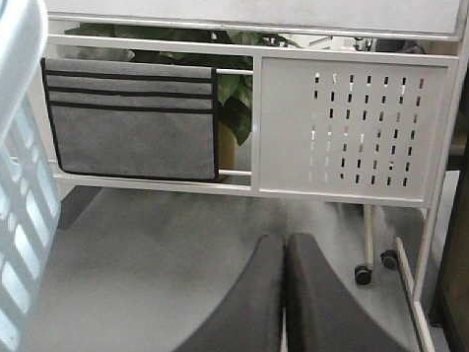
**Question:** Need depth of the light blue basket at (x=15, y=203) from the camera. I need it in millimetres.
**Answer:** 214

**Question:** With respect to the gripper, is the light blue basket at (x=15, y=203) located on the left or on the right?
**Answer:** left

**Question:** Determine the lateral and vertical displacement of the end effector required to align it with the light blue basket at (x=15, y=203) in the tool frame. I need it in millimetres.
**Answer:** 115 to the left, 28 down

